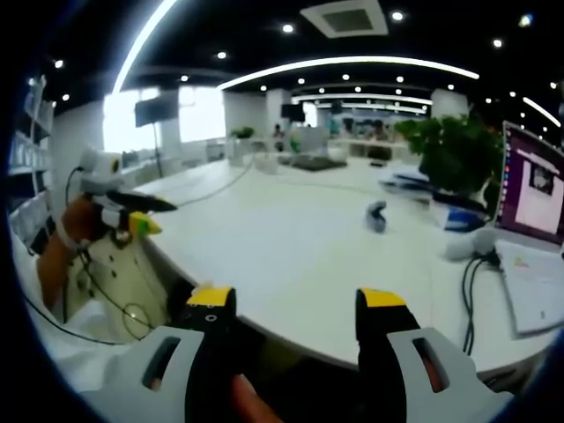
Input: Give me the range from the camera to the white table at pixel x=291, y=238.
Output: about 1.1 feet
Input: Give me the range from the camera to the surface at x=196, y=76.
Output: about 11.9 feet
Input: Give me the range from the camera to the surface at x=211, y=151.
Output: about 13.7 feet
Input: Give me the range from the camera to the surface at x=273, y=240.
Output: about 1.1 feet
